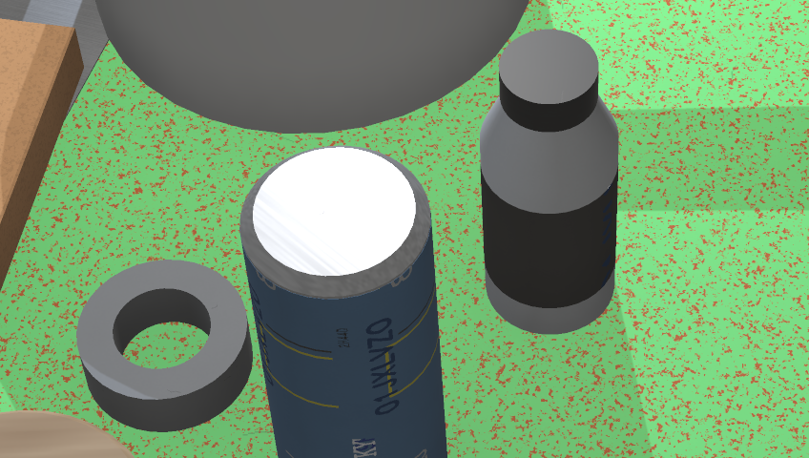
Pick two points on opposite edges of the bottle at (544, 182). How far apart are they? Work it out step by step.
Physical span ~ 4.3 cm
Endpoints: (481, 182), (617, 182)
Span in pixels = 617 - 481 = 136 px
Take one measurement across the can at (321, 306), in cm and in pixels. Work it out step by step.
Physical span ~ 5.2 cm
Endpoints: (252, 311), (436, 298)
Span in pixels = sqrt((436 - 252)**2 + (311 - 298)**2) = 184 px
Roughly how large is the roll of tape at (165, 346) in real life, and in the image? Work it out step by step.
Physical span ~ 5.9 cm
Endpoints: (145, 262), (186, 429)
Span in pixels = sqrt((186 - 145)**2 + (429 - 262)**2) = 172 px
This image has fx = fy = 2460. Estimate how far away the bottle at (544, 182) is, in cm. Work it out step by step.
Distance = focal length * physical span / span in pixels = 2460 * 4.3 / 136 = 77.8 cm
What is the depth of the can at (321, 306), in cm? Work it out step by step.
Distance = focal length * physical span / span in pixels = 2460 * 5.2 / 184 = 69.5 cm
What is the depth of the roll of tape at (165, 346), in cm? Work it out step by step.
Distance = focal length * physical span / span in pixels = 2460 * 5.9 / 172 = 84.4 cm
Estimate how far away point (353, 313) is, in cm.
67.0
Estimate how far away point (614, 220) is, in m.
0.786
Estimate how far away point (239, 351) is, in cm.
79.0
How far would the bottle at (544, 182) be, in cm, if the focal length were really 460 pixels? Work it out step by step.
Distance = focal length * physical span / span in pixels = 460 * 4.3 / 136 = 14.5 cm
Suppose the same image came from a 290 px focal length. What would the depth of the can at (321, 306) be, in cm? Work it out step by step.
Distance = focal length * physical span / span in pixels = 290 * 5.2 / 184 = 8.2 cm
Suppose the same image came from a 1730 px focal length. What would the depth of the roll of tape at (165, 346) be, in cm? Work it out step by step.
Distance = focal length * physical span / span in pixels = 1730 * 5.9 / 172 = 59.3 cm
